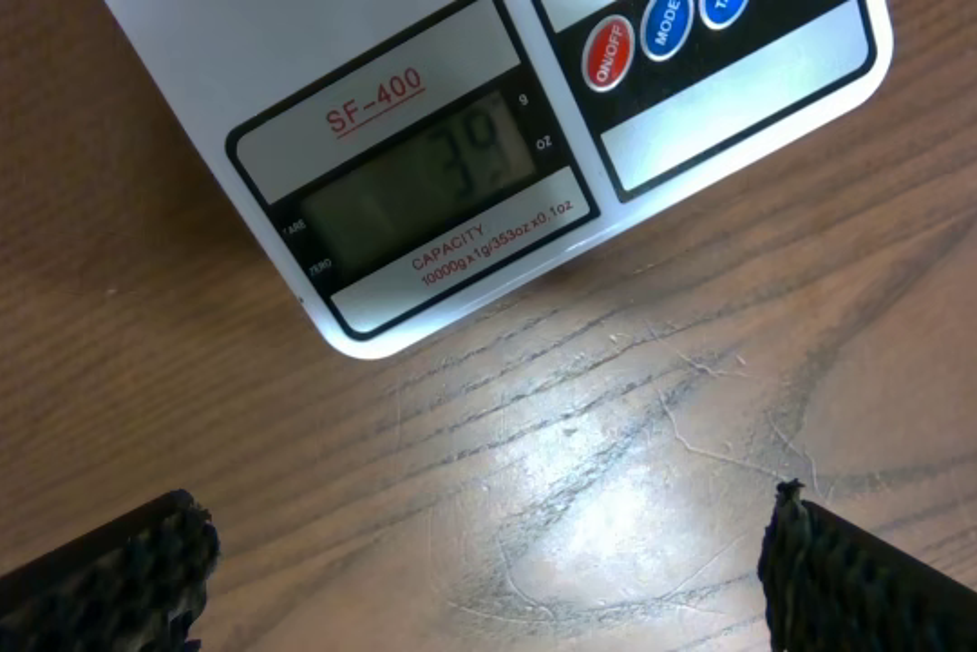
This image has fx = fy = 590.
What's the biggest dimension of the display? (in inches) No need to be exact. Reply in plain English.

In the real world, the longest dimension of the display is about 2 inches.

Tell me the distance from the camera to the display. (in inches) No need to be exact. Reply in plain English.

Relative to the camera, the display sits at a depth of 5 inches.

